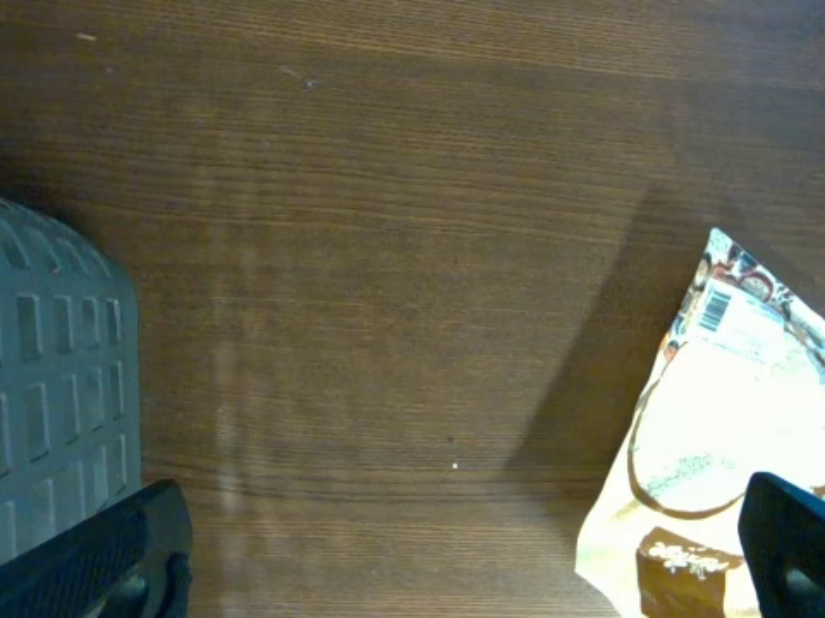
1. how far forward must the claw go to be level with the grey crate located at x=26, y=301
12.2cm.
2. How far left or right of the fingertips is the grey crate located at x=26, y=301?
17.1cm to the left.
